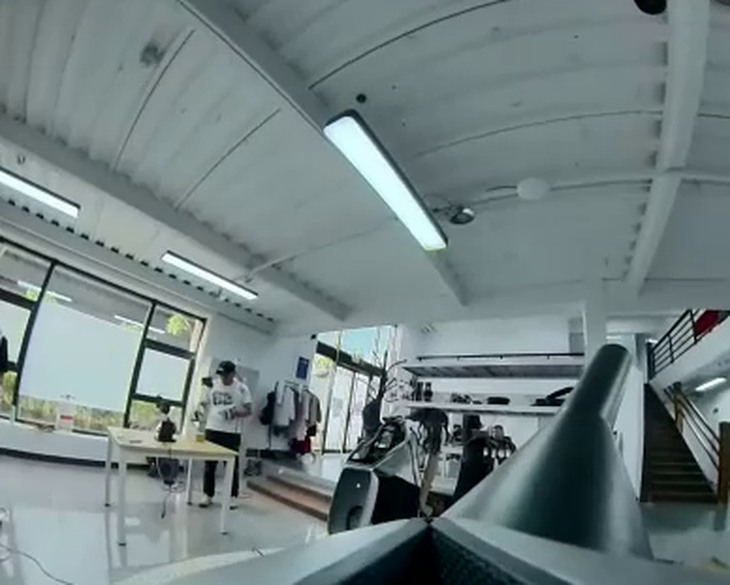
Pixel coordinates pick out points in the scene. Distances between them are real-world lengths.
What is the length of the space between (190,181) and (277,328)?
272.0 cm

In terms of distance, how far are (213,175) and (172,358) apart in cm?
272.8

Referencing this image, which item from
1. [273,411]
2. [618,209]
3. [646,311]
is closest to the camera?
[618,209]

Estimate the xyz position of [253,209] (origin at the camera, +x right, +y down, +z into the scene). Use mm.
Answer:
(-897, -685, 2336)

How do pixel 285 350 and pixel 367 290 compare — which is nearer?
pixel 367 290

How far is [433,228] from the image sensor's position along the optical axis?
1721 mm

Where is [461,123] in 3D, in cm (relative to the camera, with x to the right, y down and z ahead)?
(45.8, -89.9, 139.2)

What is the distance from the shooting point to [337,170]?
1878mm

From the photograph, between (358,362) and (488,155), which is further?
(358,362)

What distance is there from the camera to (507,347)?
4.512 m

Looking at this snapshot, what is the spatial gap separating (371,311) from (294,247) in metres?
1.270

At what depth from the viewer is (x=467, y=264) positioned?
2452 millimetres

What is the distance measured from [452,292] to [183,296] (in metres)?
3.392

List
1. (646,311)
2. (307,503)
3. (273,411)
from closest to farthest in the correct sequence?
(646,311) → (307,503) → (273,411)

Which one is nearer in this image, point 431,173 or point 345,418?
point 431,173

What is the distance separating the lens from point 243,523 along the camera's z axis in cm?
186.9

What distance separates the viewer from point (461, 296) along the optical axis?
2768mm

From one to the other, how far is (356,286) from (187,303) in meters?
2.503

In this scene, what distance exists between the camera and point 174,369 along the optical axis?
11.597 feet

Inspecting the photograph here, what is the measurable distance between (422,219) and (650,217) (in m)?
1.473

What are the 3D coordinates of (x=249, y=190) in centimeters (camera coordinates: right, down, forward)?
(-85.8, -77.5, 214.9)

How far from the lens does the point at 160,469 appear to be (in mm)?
2520

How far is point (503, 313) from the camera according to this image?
2.595 metres
